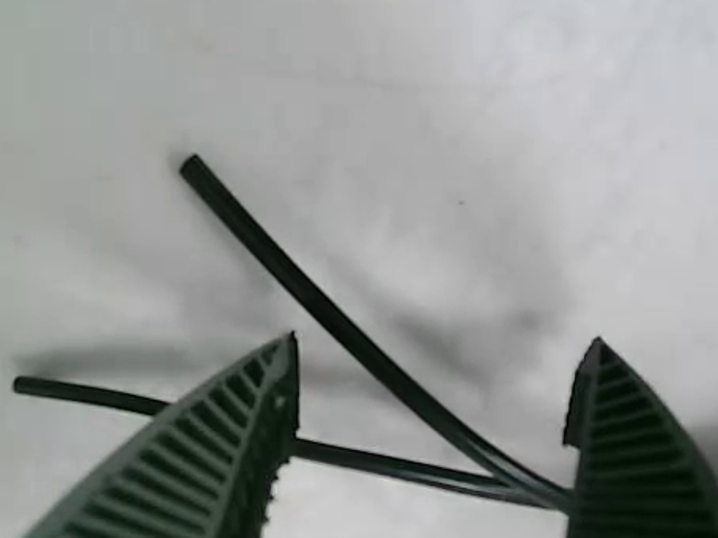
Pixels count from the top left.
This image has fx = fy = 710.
I'd like to know which is nearer the camera: the spot at <284, 518> or the spot at <589, 181>. the spot at <589, 181>
What distance separates the spot at <567, 364> from the camera, in meters? about 0.135 metres
Taking 0.2 metres as the threshold, is the spot at <76, 461> beyond it from the camera? no
What is the distance between the camera and the spot at <392, 214>, in meters? about 0.124 metres
How far into the scene is the spot at <29, 129>, counting from the camera, in meters? about 0.119 metres
